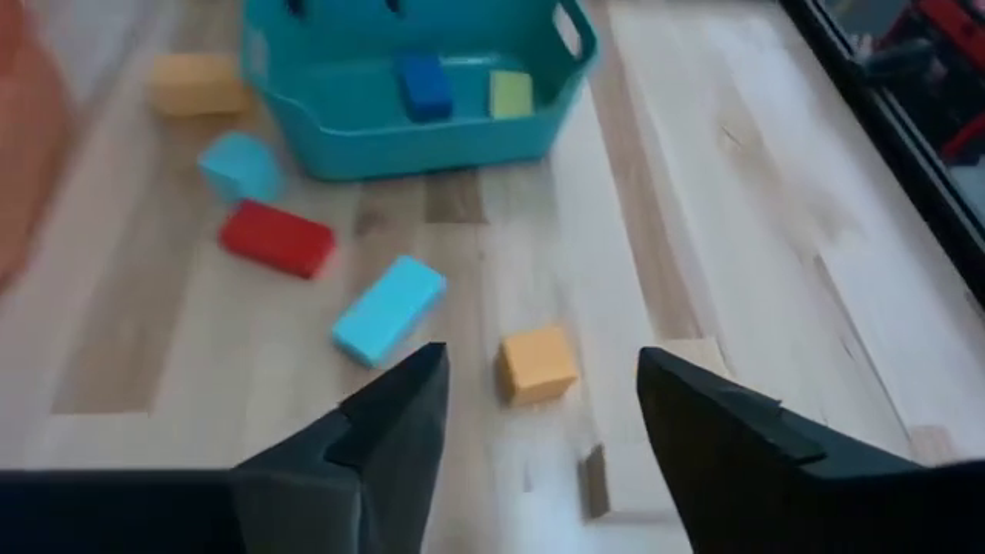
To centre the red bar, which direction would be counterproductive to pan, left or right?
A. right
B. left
A
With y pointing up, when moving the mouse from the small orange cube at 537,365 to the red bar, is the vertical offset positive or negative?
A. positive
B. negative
A
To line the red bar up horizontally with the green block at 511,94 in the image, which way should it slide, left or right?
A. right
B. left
A
